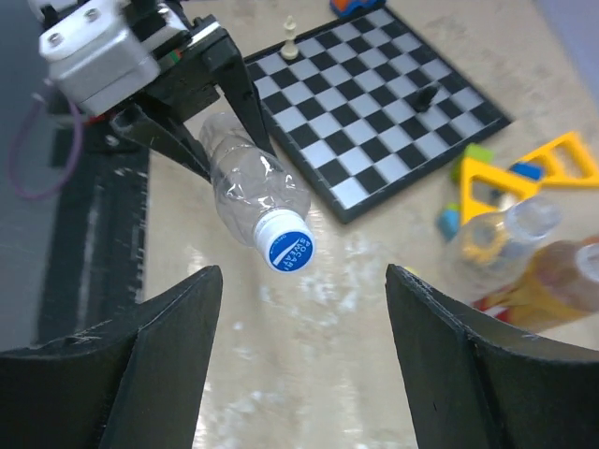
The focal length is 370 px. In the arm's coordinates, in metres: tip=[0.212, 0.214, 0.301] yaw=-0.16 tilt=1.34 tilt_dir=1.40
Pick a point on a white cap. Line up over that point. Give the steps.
White cap: at (284, 238)
Going straight down, the gripper lands at: (289, 362)
Offset right in the image ≈ -0.008 m
Offset up in the image ≈ 0.031 m
Image right, in the arm's axes = (cos(yaw), sin(yaw)) = (cos(-0.16), sin(-0.16)) = (0.987, -0.159)
Image up, in the arm's axes = (-sin(yaw), cos(yaw)) = (0.159, 0.987)
Move = offset right × image right + offset up × image up = -0.008 × (0.987, -0.159) + 0.031 × (0.159, 0.987) = (-0.003, 0.032) m
Target = tip + move = (0.212, 0.214) + (-0.003, 0.032) = (0.209, 0.246) m
Length of the move = √((-0.003)² + 0.032²) = 0.032 m
Lined up before moving (within 0.02 m)? 0.032 ≥ 0.02, so no
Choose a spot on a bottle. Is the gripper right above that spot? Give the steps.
Bottle: at (263, 203)
Going straight down, the gripper lands at: (289, 362)
Offset right in the image ≈ -0.022 m
Offset up in the image ≈ 0.064 m
Image right, in the arm's axes = (cos(yaw), sin(yaw)) = (cos(-0.16), sin(-0.16)) = (0.987, -0.159)
Image up, in the arm's axes = (-sin(yaw), cos(yaw)) = (0.159, 0.987)
Move = offset right × image right + offset up × image up = -0.022 × (0.987, -0.159) + 0.064 × (0.159, 0.987) = (-0.012, 0.067) m
Target = tip + move = (0.212, 0.214) + (-0.012, 0.067) = (0.200, 0.281) m
Length of the move = √((-0.012)² + 0.067²) = 0.068 m
Lined up (within 0.02 m)? 0.068 ≥ 0.02, so no
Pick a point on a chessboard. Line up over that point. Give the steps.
Chessboard: at (343, 119)
Going straight down, the gripper lands at: (289, 362)
Offset right in the image ≈ 0.069 m
Offset up in the image ≈ 0.325 m
Image right, in the arm's axes = (cos(yaw), sin(yaw)) = (cos(-0.16), sin(-0.16)) = (0.987, -0.159)
Image up, in the arm's axes = (-sin(yaw), cos(yaw)) = (0.159, 0.987)
Move = offset right × image right + offset up × image up = 0.069 × (0.987, -0.159) + 0.325 × (0.159, 0.987) = (0.120, 0.310) m
Target = tip + move = (0.212, 0.214) + (0.120, 0.310) = (0.332, 0.524) m
Length of the move = √(0.120² + 0.310²) = 0.332 m
Lined up before moving (within 0.02 m)? 0.332 ≥ 0.02, so no
